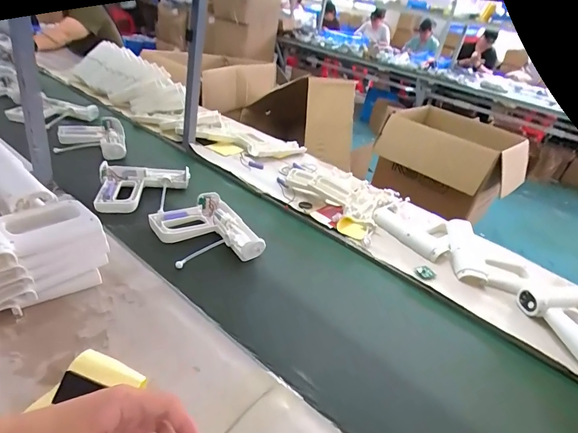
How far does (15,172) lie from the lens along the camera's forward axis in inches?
22.69

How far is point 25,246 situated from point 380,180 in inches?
59.16

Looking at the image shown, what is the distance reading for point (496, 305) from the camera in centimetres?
79.6

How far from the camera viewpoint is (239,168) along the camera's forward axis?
114.1 centimetres

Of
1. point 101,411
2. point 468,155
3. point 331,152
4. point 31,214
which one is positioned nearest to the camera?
point 101,411

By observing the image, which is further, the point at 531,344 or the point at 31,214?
the point at 531,344

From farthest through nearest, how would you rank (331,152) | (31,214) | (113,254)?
1. (331,152)
2. (113,254)
3. (31,214)

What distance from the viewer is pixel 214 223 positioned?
826 millimetres

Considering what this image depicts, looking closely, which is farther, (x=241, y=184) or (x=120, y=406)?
(x=241, y=184)

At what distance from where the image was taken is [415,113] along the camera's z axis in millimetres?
1855

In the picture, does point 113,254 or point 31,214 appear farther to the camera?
point 113,254

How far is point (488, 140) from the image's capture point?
1711 mm

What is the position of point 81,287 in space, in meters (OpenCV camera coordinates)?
(-0.354, 0.121, 0.616)

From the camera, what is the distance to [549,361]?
692 millimetres

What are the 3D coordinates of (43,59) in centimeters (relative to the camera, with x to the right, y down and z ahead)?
(-122.1, -78.1, 180.6)

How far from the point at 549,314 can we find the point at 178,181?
0.89 metres

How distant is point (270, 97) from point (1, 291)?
165.2 cm

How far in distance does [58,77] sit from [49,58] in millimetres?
249

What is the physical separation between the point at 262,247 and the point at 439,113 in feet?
4.83

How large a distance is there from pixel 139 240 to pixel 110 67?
959 millimetres

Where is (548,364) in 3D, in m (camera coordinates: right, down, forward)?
(0.486, 0.279, 0.692)

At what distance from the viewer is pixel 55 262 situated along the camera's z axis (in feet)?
1.81

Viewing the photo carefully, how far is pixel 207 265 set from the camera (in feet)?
2.48
